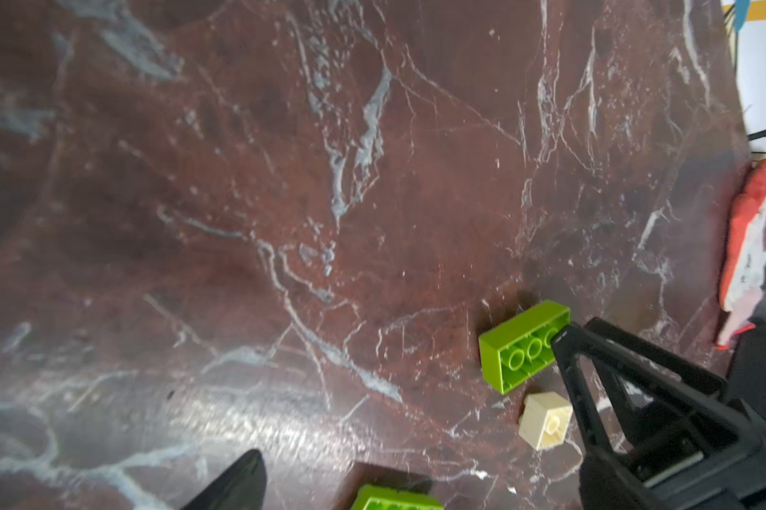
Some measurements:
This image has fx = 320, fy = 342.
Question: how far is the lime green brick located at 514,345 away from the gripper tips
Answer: 12.5 cm.

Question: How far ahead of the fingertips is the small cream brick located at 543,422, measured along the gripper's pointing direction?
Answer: 10.3 cm.

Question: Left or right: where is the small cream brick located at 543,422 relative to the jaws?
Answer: Right.

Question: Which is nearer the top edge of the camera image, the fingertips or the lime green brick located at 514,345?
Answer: The lime green brick located at 514,345.

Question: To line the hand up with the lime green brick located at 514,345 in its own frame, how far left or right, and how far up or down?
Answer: 5.8 cm right, then 4.0 cm down.

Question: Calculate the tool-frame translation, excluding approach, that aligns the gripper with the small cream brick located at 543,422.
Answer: 8.8 cm right, then 10.6 cm down.

